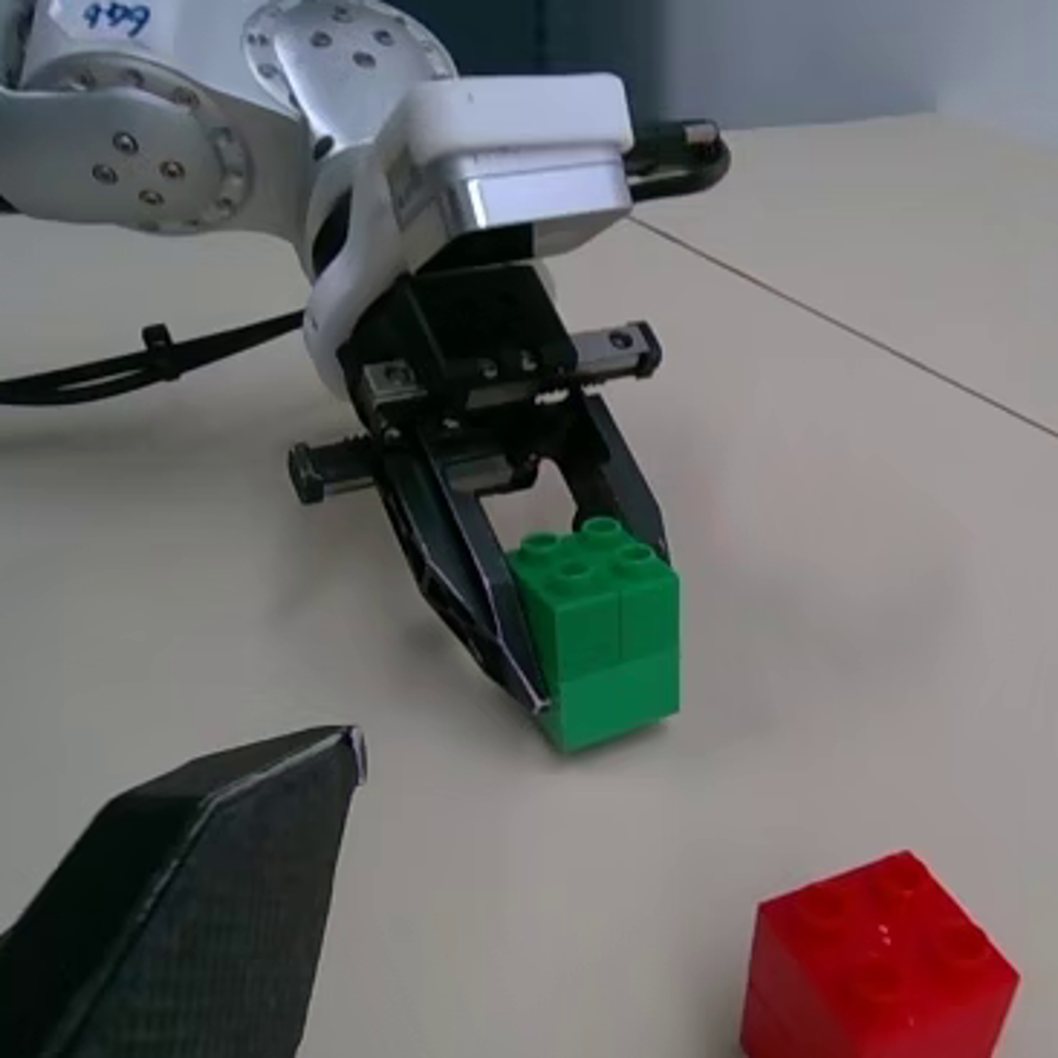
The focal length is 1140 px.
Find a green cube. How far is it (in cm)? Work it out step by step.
Position in the image: (599, 634)
Endpoints: (584, 520), (627, 733)
Size in pixels = √((627 - 584)² + (733 - 520)²) = 217 px
Actual size ≈ 5.0 cm
Distance from the camera = focal length · actual size / size in pixels = 1140 · 5.0 / 217 = 26.3 cm
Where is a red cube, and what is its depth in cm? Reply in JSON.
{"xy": [877, 1007], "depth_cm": 16.8}
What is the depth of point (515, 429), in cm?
28.3
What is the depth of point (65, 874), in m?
0.067
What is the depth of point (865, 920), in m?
0.182
